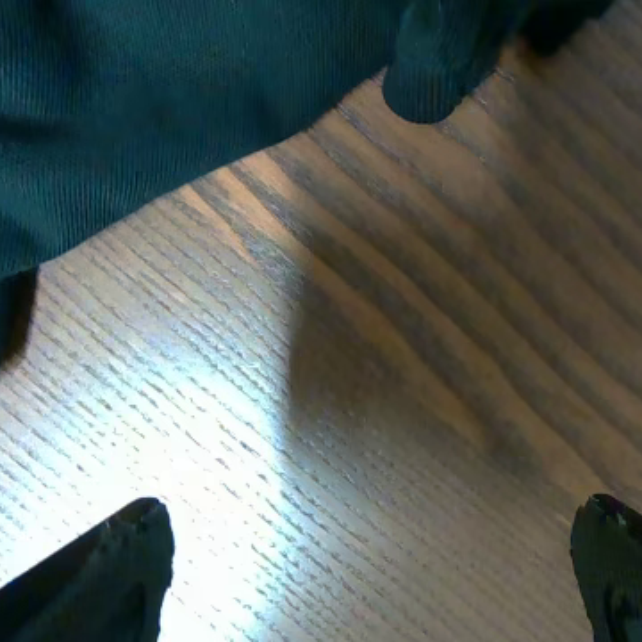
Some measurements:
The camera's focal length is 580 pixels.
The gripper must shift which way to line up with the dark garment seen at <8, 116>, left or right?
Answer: Left
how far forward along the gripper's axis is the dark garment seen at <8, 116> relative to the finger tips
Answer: About 2.2 in
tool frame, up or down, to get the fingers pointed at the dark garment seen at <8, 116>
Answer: Up
